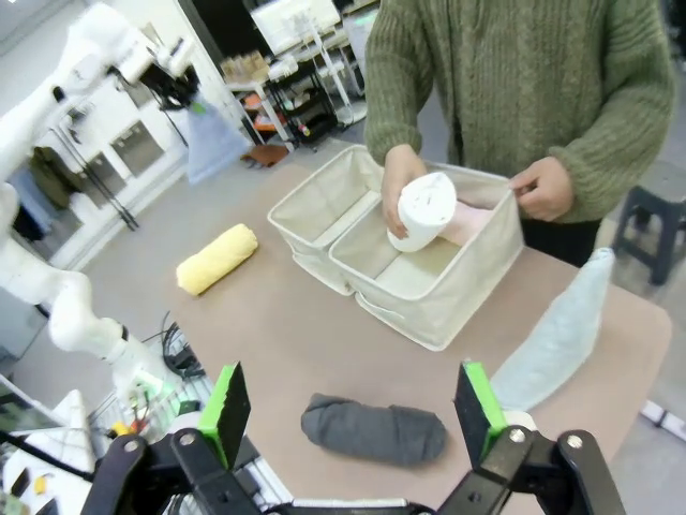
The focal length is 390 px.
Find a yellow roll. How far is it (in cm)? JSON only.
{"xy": [204, 268], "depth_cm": 93.5}
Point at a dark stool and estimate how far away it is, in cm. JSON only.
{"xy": [644, 204], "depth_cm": 121.8}
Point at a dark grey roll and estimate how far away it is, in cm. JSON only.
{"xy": [397, 435], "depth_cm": 47.1}
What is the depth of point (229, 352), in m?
0.792
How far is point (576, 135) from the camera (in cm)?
52.2
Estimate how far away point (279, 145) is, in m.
3.607
